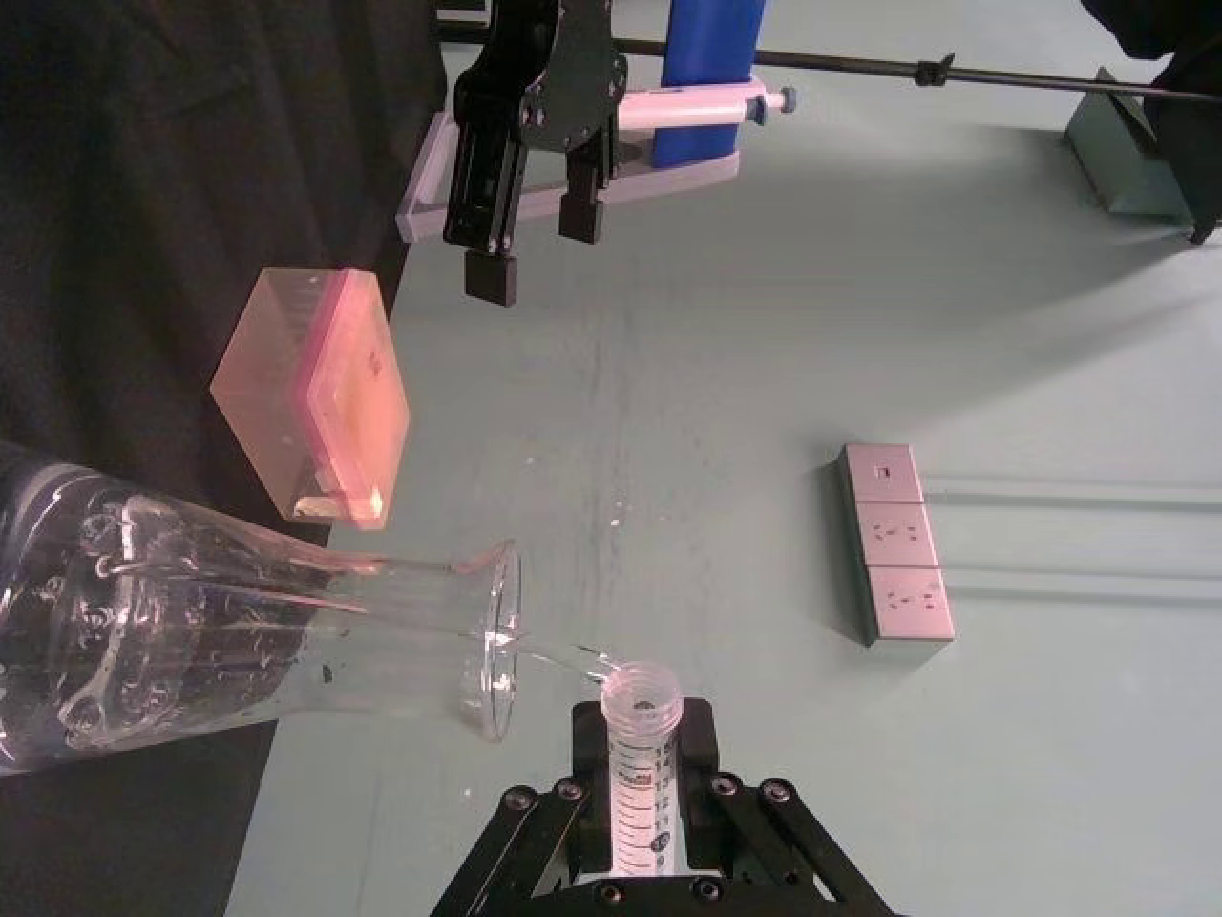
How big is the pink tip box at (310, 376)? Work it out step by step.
Physical size ≈ 13.0 cm
Endpoints: (310, 270), (310, 520)
Size in the image = 520 - 270 = 250 px
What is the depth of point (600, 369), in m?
1.003
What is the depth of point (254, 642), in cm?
15.1
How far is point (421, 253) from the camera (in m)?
1.103
